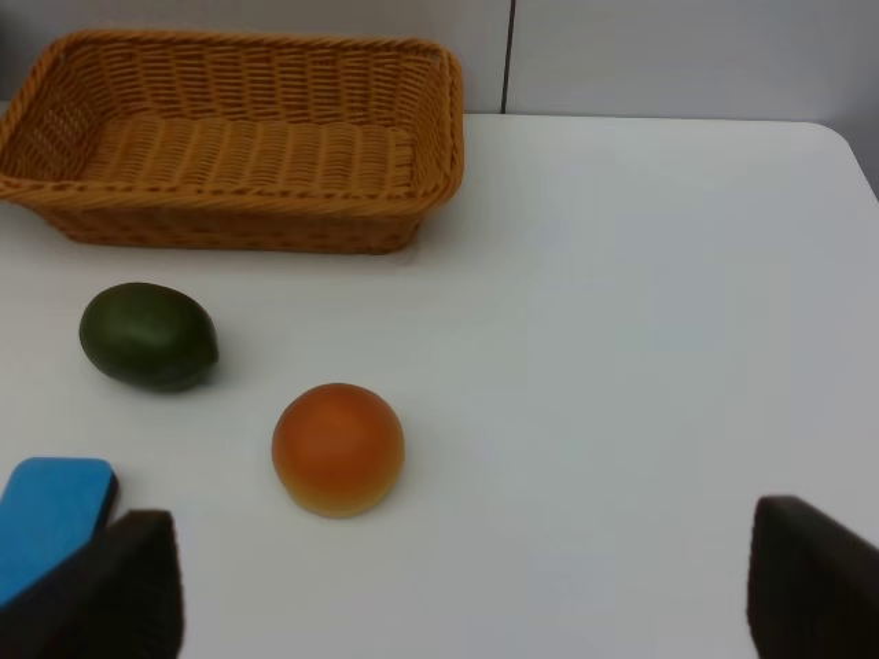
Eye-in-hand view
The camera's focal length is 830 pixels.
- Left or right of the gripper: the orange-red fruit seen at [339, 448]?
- left
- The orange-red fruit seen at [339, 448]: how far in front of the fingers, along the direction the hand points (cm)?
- 24.4 centimetres
